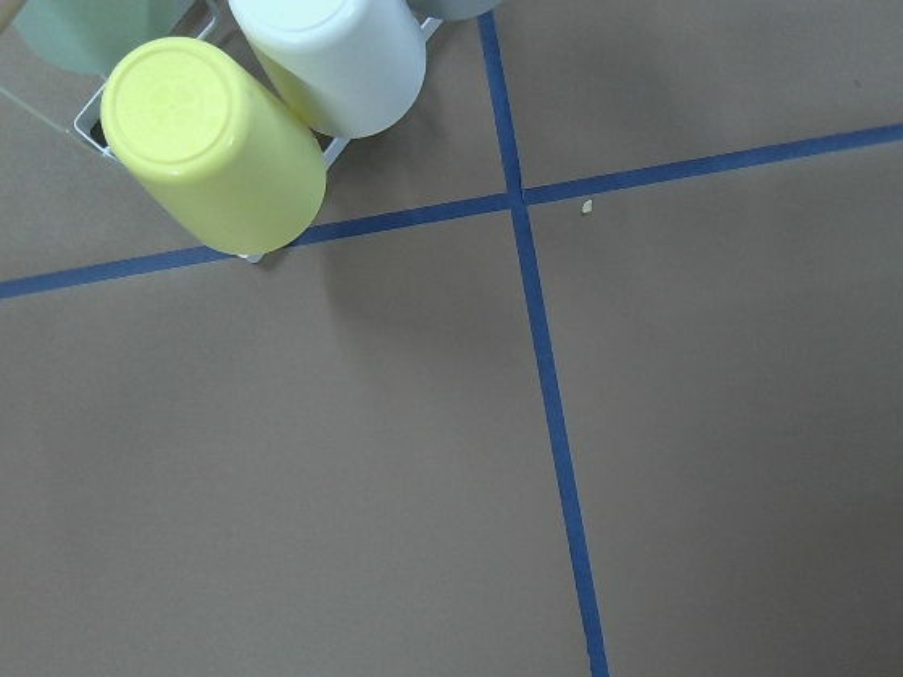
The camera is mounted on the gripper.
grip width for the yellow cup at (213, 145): 6cm.
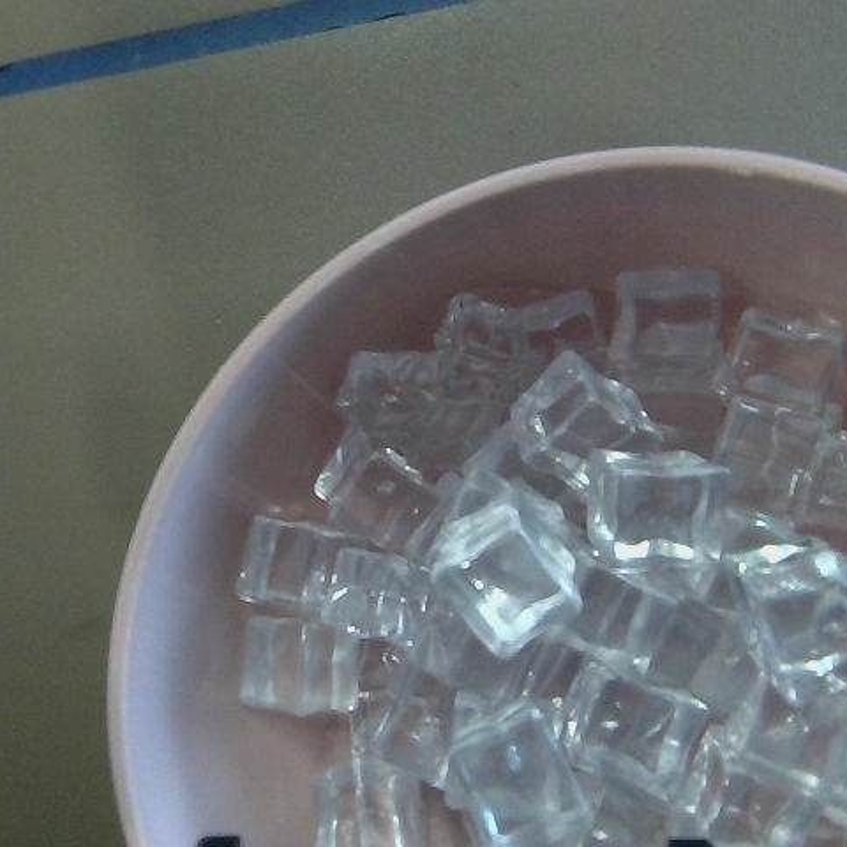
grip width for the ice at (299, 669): 3cm.
